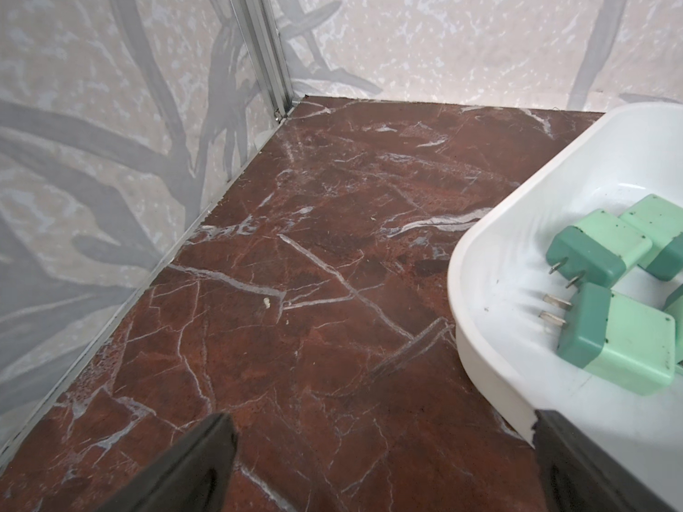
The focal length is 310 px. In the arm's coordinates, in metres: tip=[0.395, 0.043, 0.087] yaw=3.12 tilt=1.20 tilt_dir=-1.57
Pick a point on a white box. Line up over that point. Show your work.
White box: at (482, 247)
Where the gripper would land: (393, 474)
Offset right in the picture ≈ 0.054 m
Offset up in the picture ≈ 0.089 m
Picture right, in the arm's axes = (cos(yaw), sin(yaw)) = (cos(3.12), sin(3.12)) = (-1.000, 0.022)
Picture up, in the arm's axes = (-sin(yaw), cos(yaw)) = (-0.022, -1.000)
Move = offset right · picture right + offset up · picture up = 0.054 · (-1.000, 0.022) + 0.089 · (-0.022, -1.000) = (-0.056, -0.088) m
Target = tip + move = (0.395, 0.043) + (-0.056, -0.088) = (0.339, -0.045) m
Distance to move = √((-0.056)² + (-0.088)²) = 0.104 m
Lined up before the move (within 0.02 m)? 0.104 ≥ 0.02, so no
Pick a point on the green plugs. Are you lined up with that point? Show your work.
Green plugs: at (619, 342)
Where the gripper would land: (393, 474)
Offset right in the picture ≈ 0.116 m
Offset up in the picture ≈ 0.046 m
Picture right, in the arm's axes = (cos(yaw), sin(yaw)) = (cos(3.12), sin(3.12)) = (-1.000, 0.022)
Picture up, in the arm's axes = (-sin(yaw), cos(yaw)) = (-0.022, -1.000)
Move = offset right · picture right + offset up · picture up = 0.116 · (-1.000, 0.022) + 0.046 · (-0.022, -1.000) = (-0.117, -0.043) m
Target = tip + move = (0.395, 0.043) + (-0.117, -0.043) = (0.278, 0.000) m
Distance to move = √((-0.117)² + (-0.043)²) = 0.125 m
Lined up (within 0.02 m)? 0.125 ≥ 0.02, so no
